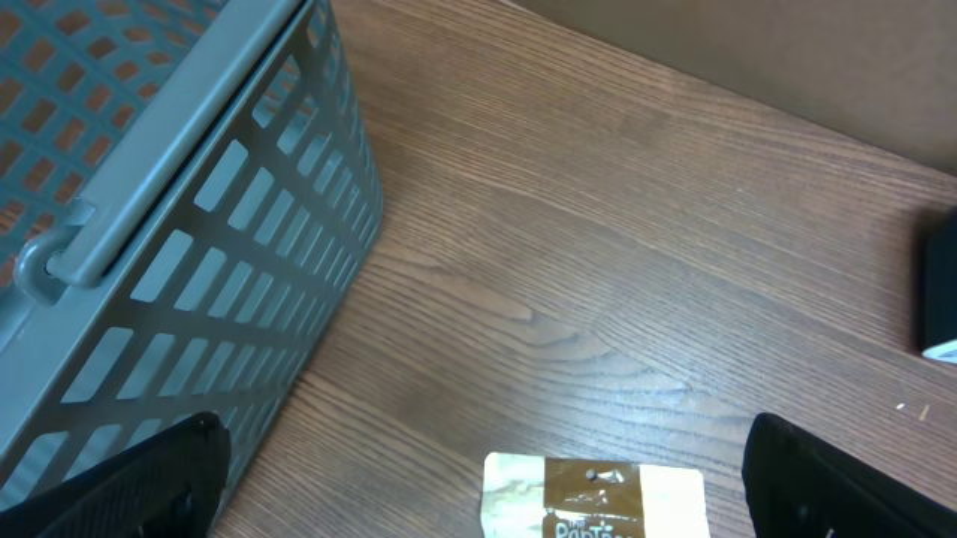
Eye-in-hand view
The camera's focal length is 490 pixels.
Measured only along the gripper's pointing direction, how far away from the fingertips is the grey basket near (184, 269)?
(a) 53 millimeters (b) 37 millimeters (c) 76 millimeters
c
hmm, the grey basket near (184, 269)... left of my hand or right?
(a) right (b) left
b
